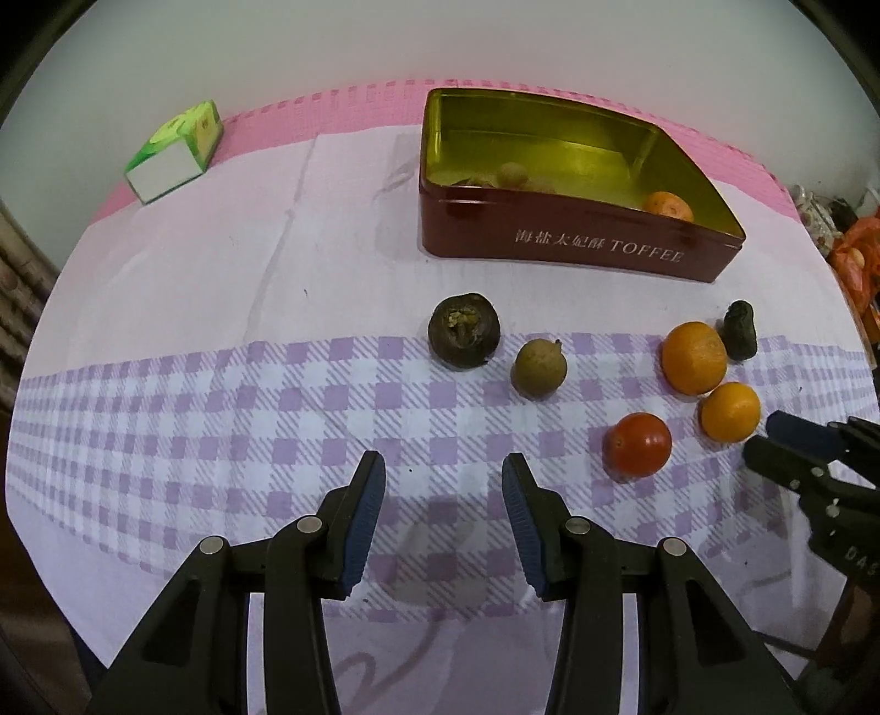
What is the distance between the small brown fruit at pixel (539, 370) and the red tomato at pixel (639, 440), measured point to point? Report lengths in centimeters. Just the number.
5.6

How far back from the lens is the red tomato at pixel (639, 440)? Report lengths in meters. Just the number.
0.127

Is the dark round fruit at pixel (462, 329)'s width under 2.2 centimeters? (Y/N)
N

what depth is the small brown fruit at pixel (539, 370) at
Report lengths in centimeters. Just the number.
14.6

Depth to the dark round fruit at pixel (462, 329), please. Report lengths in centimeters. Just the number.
15.2

